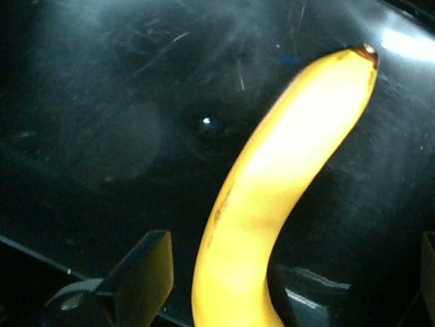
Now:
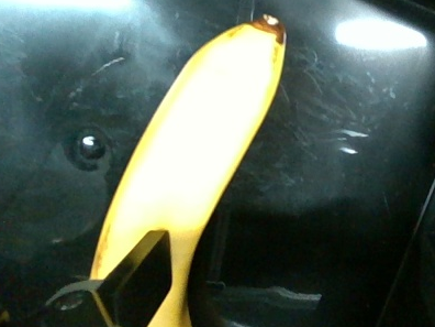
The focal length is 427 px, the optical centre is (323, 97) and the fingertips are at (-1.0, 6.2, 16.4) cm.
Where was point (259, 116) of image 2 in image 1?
[350, 124]
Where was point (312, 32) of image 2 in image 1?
[396, 59]
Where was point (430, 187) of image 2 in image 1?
out of view
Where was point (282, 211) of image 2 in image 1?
[350, 200]
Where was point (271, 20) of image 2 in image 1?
[369, 48]
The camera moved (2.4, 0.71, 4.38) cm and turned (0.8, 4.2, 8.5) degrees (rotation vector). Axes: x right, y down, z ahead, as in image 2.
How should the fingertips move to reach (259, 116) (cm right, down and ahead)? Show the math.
In image 1: (350, 124)
Lens distortion: small
Without the rotation = (350, 124) rotated by (-0.8, -4.2, -8.5) degrees = (323, 128)
Parallax in x = 323 − 259 = 64 px
Pixels from centre = 323 − 323 = 0 px
Depth = (focal length × move right − pixels from centre × move ahead) / parallax = (427 × 2.4 − 0 × 4.38) / 64 = (1024.8 − 0) / 64 = 1024.8 / 64 = 16.0 cm
Right of the camera = (x − centre x) × depth / focal length = (259 − 323) × 16.0 / 427 = -2.4 cm
Down from the camera = (y − centre y) × depth / focal length = (116 − 97) × 16.0 / 427 = 0.7 cm
From the fingertips = (right, down, depth) − fingertips = (-2.4, 0.7, 16.0) − (-1.0, 6.2, 16.4) = (-1.4, -5.5, -0.4) cm
Would closing now pinch that exact spot? no
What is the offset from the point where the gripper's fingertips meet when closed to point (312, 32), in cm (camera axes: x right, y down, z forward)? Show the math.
In image 1: (396, 59)
Lens distortion: small
Without the rotation = (396, 59) rotated by (-0.8, -4.2, -8.5) degrees = (358, 57)
Parallax in x = 358 − 312 = 46 px
Pixels from centre = 358 − 323 = 35 px
Depth = (focal length × move right − pixels from centre × move ahead) / parallax = (427 × 2.4 − 35 × 4.38) / 46 = (1024.8 − 153.3) / 46 = 871.5 / 46 = 18.9 cm
Right of the camera = (x − centre x) × depth / focal length = (312 − 323) × 18.9 / 427 = -0.5 cm
Down from the camera = (y − centre y) × depth / focal length = (32 − 97) × 18.9 / 427 = -2.9 cm
From the fingertips = (right, down, depth) − fingertips = (-0.5, -2.9, 18.9) − (-1.0, 6.2, 16.4) = (0.5, -9.1, 2.5) cm
Would closing now pinch that exact spot? no
